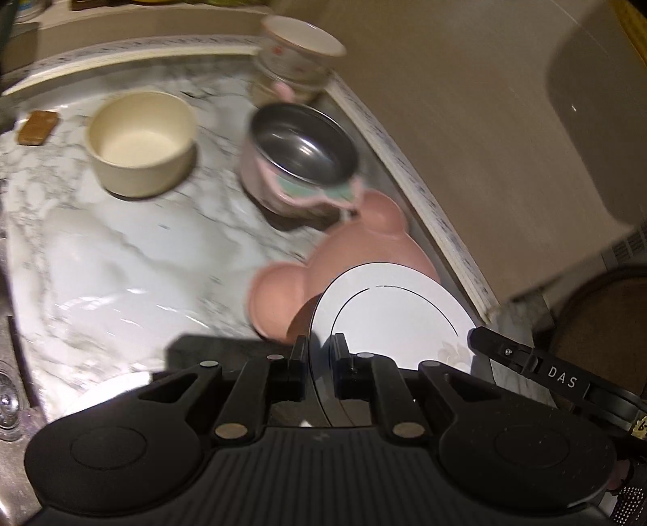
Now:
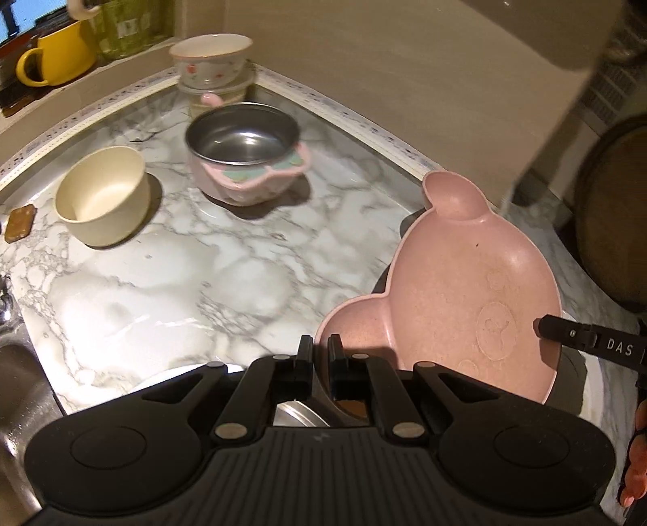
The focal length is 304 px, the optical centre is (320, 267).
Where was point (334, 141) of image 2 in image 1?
[378, 180]
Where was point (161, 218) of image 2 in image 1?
[189, 190]
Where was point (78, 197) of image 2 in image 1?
[110, 129]
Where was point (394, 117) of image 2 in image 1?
[444, 186]
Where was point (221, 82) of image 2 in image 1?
[297, 76]
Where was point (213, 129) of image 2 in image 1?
[276, 122]
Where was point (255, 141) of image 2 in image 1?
[310, 152]
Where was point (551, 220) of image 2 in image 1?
[532, 322]
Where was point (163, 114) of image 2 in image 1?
[223, 78]
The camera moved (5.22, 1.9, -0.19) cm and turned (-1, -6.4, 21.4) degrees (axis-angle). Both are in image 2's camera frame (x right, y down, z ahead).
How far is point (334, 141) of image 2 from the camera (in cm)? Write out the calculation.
Same point in image 1: (378, 180)
Lens distortion: too large to triangulate
Depth: about 37.8 cm
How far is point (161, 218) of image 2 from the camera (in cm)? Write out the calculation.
Same point in image 1: (189, 190)
Lens distortion: too large to triangulate
Depth: about 29.8 cm
